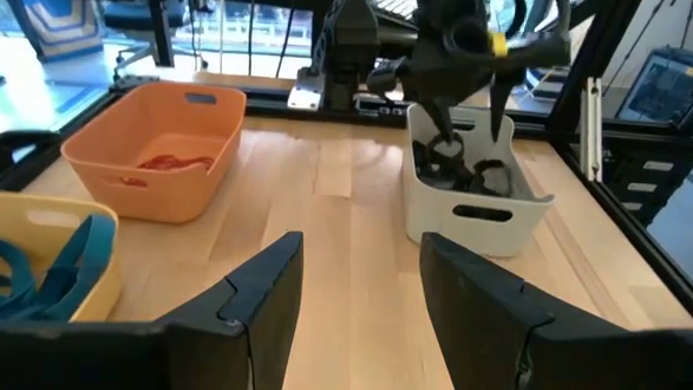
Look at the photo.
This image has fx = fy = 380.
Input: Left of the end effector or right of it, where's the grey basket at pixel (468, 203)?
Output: right
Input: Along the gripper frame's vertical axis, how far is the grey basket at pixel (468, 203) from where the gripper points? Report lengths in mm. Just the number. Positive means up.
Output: -87
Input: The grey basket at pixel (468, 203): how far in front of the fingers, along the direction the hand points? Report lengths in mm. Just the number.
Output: 238
